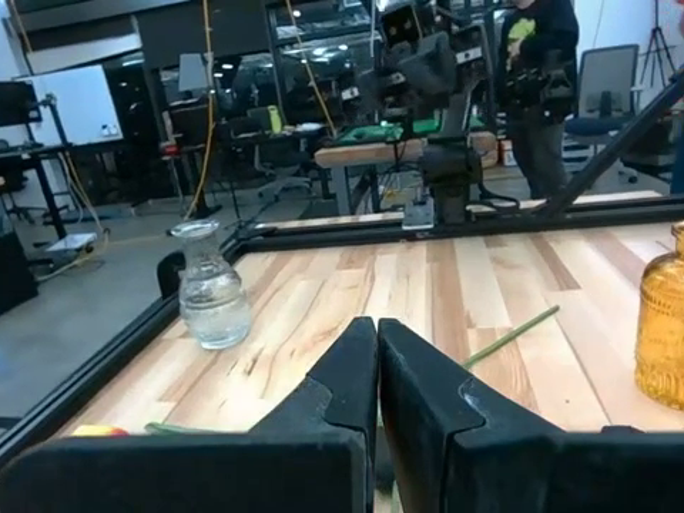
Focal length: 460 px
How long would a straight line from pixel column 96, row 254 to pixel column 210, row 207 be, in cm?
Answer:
134.0 centimeters.
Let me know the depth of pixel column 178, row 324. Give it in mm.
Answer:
569 millimeters.
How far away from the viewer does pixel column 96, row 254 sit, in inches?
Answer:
161.8 inches.
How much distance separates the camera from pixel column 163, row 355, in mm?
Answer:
500 millimeters.
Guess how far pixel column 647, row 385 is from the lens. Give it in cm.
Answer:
34.4 centimeters.
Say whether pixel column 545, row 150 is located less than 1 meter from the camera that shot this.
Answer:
No.
